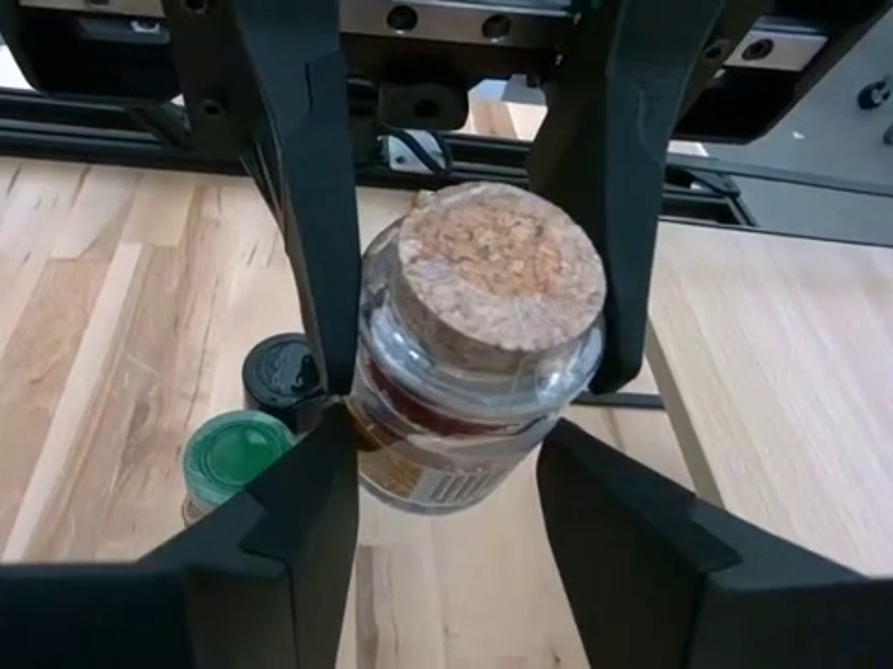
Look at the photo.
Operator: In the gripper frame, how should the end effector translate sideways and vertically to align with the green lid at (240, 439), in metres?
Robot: 0.073 m left / 0.067 m down.
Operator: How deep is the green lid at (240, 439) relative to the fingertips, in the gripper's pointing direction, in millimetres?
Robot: 118 mm.
